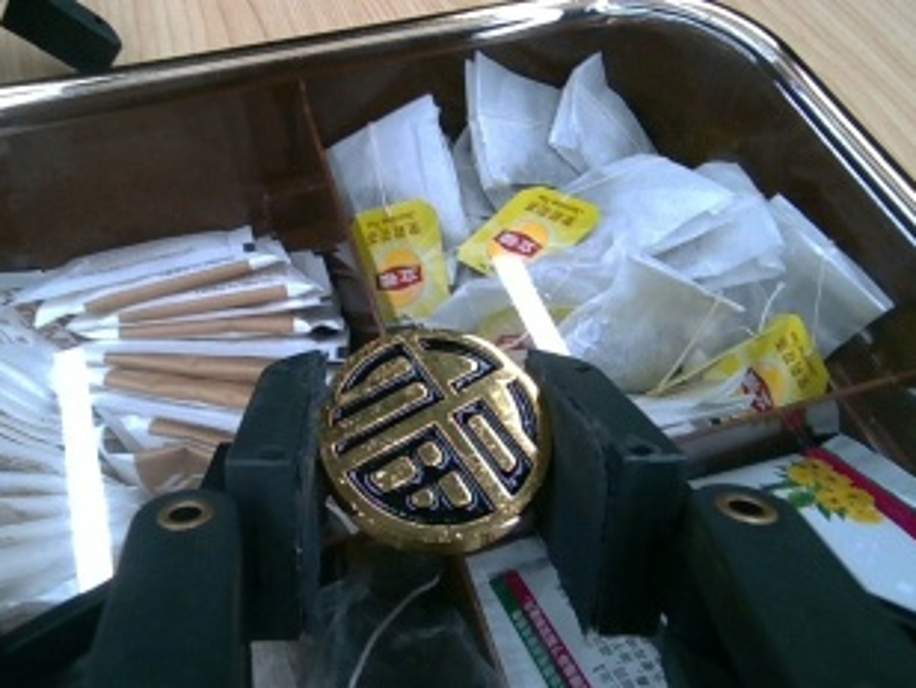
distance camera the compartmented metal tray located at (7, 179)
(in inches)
6.7
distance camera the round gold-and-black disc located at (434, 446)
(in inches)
3.5
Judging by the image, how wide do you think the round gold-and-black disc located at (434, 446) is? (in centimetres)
3.1
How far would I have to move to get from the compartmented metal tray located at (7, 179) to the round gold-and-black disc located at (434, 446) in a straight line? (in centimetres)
14.6
